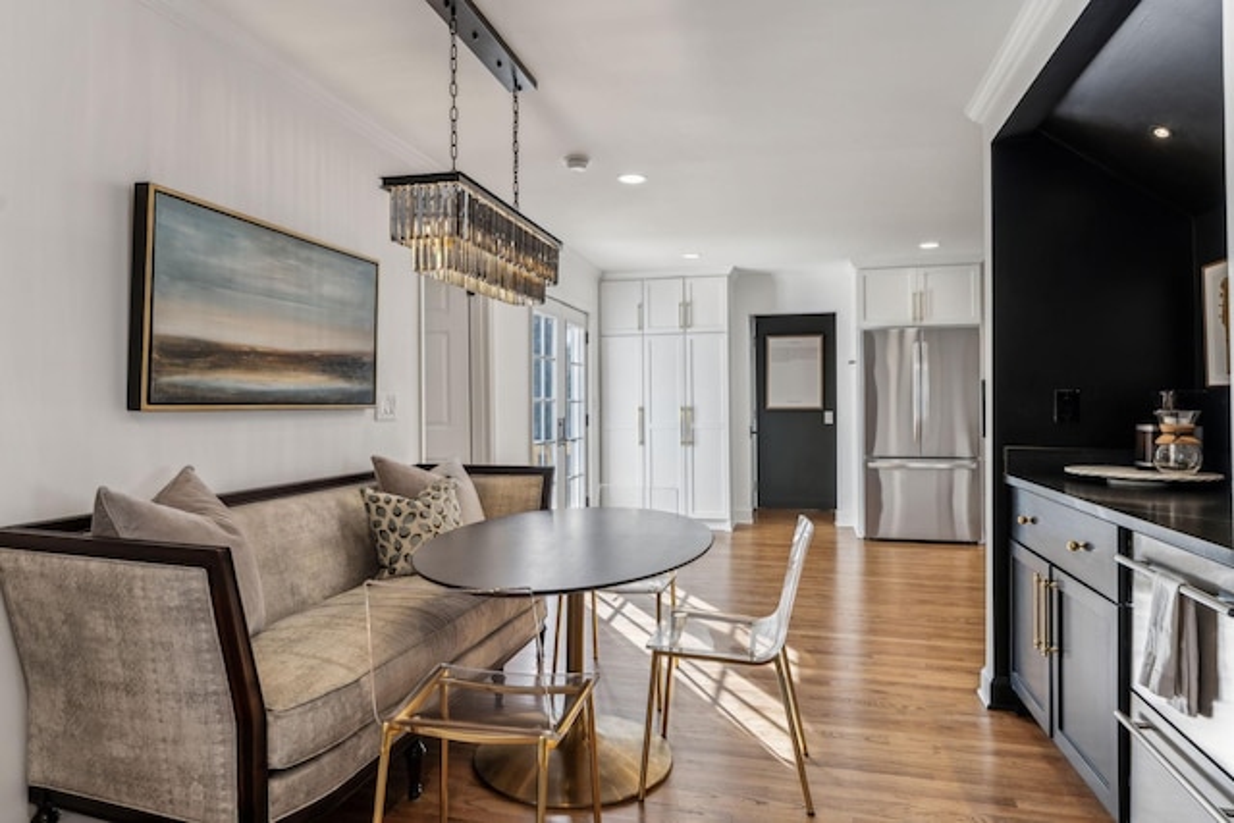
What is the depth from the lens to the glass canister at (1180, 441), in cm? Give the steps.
Edges: (1178, 409), (1178, 472)
Actual size across the line of sight ~ 20.0 cm
Size in the image = 472 - 409 = 63 px
Focal length ~ 750 px
Distance = focal length * actual size / size in the image = 750 * 20.0 / 63 = 238.1 cm
